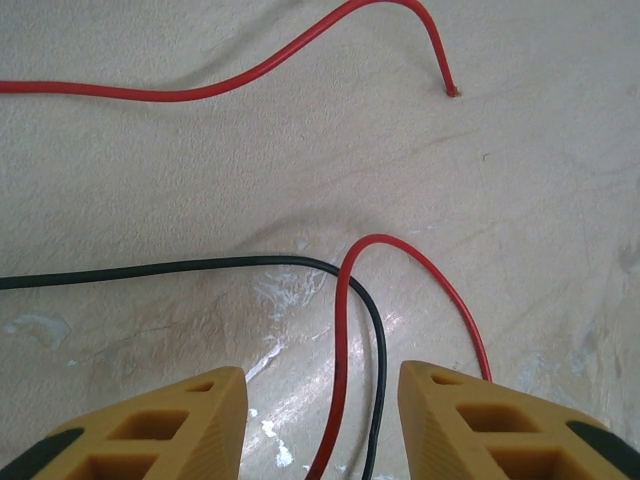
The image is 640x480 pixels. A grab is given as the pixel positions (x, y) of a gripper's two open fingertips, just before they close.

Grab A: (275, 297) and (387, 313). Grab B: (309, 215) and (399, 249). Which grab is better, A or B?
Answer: A

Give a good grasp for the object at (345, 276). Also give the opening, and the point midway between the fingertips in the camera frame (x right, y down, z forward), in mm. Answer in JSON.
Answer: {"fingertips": [[294, 295], [373, 310]], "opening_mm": 33, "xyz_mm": [7, 24, 142]}

